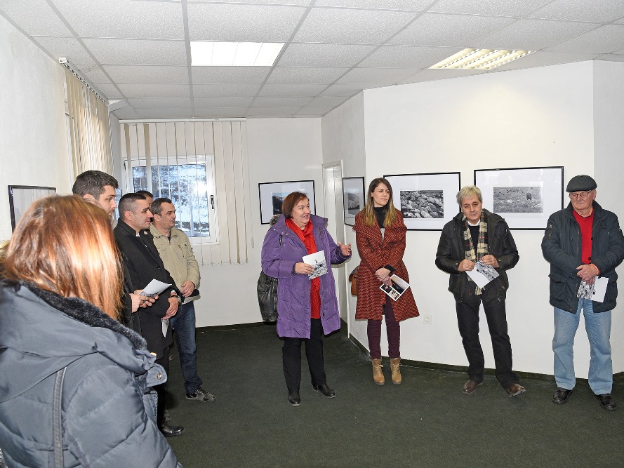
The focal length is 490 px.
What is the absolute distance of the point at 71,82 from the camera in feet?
13.0

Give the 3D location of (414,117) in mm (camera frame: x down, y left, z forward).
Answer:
(-1197, -1054, 4996)

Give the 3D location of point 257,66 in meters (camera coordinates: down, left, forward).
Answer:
(-1.43, 0.46, 4.16)

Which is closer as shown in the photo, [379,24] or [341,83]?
[379,24]

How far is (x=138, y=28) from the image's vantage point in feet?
10.0

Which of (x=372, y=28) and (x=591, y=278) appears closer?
(x=372, y=28)

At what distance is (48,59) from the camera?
349 centimetres

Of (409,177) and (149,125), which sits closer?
(409,177)

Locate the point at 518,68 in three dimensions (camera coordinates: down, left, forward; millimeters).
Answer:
(-1527, -1903, 4460)

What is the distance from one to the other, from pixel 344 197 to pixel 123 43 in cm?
329

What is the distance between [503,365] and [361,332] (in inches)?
69.7

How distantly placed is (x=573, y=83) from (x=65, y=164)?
169 inches

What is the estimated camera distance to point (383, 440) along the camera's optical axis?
11.6 ft

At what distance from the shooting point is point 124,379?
120 cm

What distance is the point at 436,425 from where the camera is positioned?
12.2 feet

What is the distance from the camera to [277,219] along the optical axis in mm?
4231

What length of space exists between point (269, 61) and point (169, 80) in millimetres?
1052

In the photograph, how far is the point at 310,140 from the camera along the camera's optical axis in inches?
283

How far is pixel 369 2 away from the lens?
108 inches

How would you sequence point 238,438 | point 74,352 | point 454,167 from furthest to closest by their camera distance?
point 454,167 > point 238,438 > point 74,352

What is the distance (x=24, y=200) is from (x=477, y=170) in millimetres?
3806

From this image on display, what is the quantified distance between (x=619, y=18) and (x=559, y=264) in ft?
5.93

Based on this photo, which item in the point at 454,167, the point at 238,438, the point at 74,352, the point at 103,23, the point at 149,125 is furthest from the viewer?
the point at 149,125
